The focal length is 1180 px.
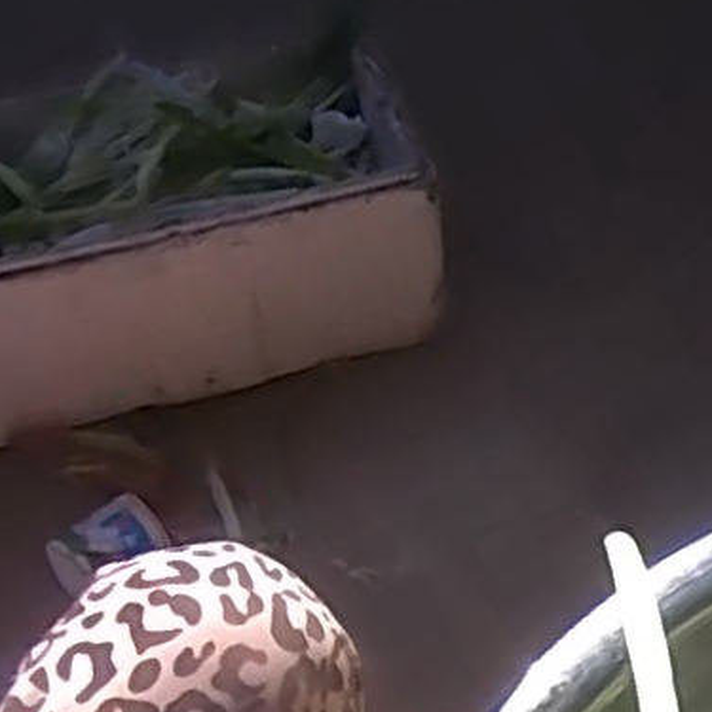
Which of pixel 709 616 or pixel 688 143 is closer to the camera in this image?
pixel 709 616

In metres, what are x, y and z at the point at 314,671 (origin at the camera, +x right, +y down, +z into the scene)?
(-0.014, 0.105, 0.385)

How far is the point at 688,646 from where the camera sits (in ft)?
2.08

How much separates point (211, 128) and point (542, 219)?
34.5cm

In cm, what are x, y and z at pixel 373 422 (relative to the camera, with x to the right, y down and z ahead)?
(1.8, 6.9, 121.1)

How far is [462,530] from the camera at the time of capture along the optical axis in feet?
4.08

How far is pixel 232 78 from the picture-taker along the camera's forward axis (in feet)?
4.67

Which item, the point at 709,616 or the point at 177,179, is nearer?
the point at 709,616

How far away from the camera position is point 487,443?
1240 mm

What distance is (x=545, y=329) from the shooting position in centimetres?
121.6

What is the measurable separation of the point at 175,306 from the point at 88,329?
8.1 centimetres

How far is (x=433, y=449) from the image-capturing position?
1.23 m

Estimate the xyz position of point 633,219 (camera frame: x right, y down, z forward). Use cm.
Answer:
(27.7, -13.5, 119.0)

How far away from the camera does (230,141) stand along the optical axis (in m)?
1.20

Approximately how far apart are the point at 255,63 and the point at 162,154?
1.126 feet

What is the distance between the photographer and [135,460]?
1133 mm

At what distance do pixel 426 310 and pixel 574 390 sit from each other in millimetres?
182

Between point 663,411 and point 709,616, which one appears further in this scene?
point 663,411

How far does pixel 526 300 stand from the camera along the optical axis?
1.21m

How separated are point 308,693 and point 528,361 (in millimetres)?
867

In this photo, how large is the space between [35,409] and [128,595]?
764 mm
